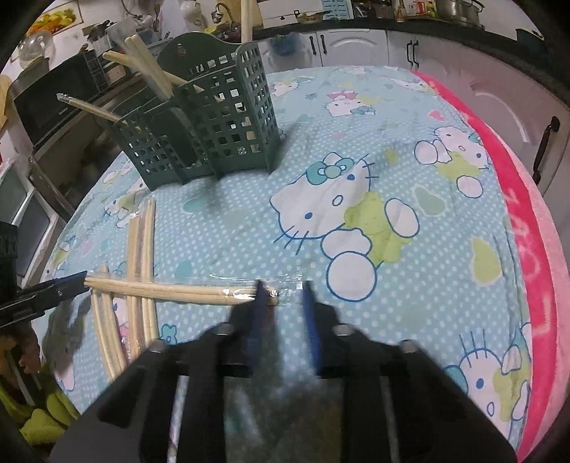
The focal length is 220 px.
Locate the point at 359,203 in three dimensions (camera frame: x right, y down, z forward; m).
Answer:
(0.056, -0.023, 0.155)

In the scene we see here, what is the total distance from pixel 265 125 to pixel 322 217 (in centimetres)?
10.6

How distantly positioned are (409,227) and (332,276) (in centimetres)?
6.5

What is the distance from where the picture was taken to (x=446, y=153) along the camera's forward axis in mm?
166

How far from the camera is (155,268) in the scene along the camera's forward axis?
0.530 feet

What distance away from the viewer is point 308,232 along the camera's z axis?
0.492 ft

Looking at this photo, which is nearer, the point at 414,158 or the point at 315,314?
the point at 315,314

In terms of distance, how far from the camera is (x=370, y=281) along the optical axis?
0.390ft

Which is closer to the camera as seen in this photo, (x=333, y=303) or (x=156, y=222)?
(x=333, y=303)

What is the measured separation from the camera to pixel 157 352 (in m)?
0.064

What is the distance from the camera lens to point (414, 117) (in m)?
0.217

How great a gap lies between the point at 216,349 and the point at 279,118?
0.293 metres

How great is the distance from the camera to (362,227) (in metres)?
0.142

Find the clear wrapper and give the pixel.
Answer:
[285,286]

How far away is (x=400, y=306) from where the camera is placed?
0.105 meters

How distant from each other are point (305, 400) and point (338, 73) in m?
0.560

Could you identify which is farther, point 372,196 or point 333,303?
point 372,196

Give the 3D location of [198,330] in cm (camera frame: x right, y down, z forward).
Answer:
(-5.3, 6.1, 12.2)
